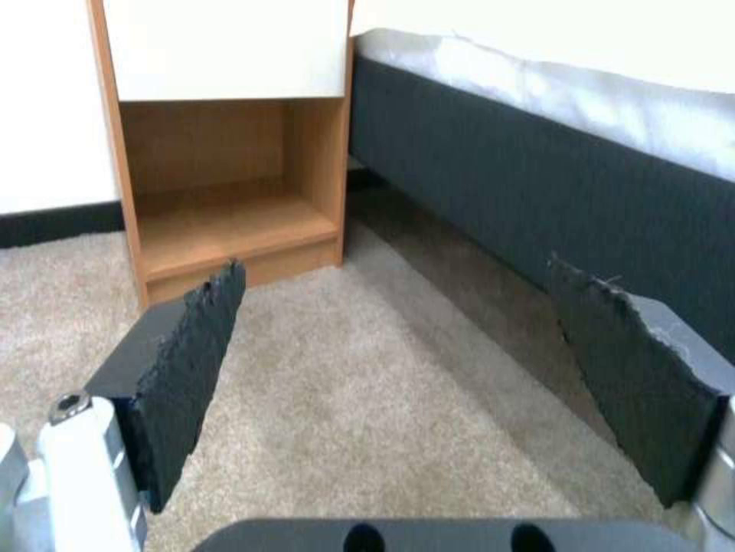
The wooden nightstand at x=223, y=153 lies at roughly 891 mm from the camera.
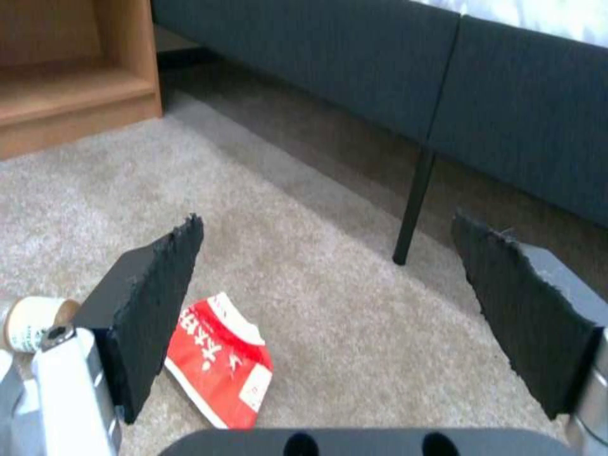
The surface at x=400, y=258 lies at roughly 587 mm from the camera.
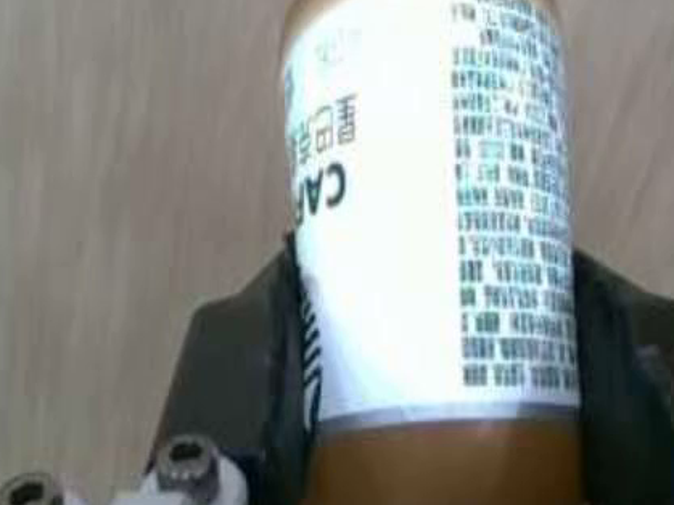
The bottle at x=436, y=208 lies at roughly 112 mm from the camera.
